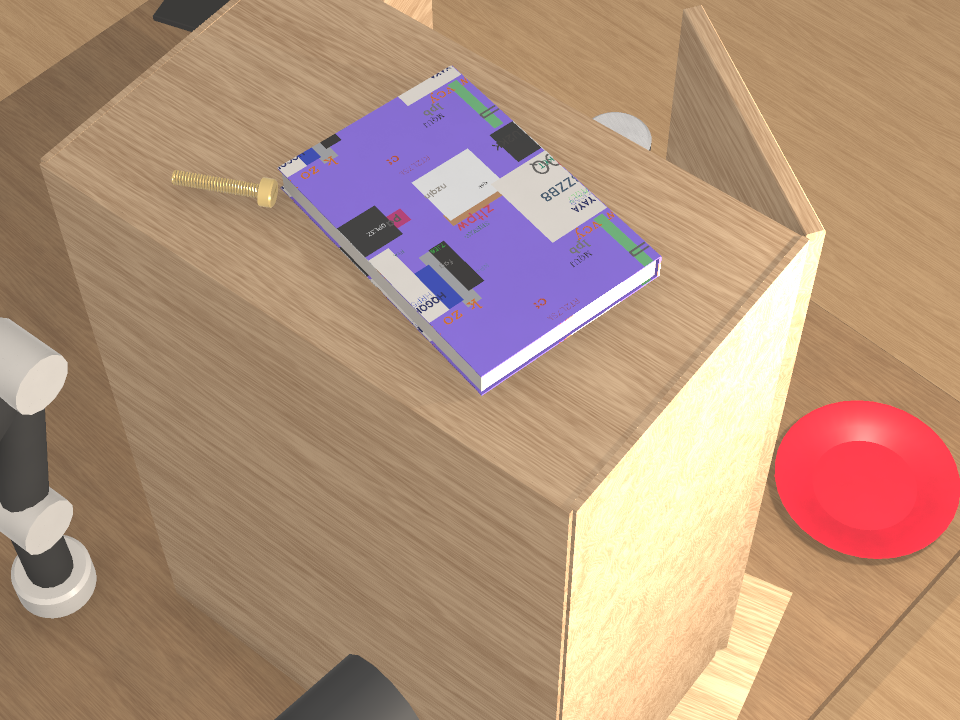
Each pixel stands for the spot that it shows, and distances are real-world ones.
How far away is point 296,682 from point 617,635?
18.00 inches

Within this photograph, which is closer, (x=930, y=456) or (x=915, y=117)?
(x=930, y=456)

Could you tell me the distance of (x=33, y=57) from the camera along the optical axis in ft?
9.724

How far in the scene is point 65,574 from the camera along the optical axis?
5.463 feet

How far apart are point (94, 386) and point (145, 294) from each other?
0.632 metres

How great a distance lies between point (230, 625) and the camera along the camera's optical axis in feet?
5.443

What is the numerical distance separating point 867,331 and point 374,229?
163.0 centimetres

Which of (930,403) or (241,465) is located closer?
(241,465)

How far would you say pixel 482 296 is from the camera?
1.102m

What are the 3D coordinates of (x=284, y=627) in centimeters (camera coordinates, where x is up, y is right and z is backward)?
(-23.1, -16.9, -155.4)

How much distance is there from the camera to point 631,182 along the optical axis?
1.180 metres

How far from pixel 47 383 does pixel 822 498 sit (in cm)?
75.3

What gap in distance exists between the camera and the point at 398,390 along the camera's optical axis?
3.571 feet

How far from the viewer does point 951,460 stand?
1.756 metres

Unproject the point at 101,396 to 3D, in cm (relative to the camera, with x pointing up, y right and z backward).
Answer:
(-3.7, -38.5, -183.0)

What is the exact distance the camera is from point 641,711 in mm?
1510

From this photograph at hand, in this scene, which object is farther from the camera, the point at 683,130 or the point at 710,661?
the point at 710,661
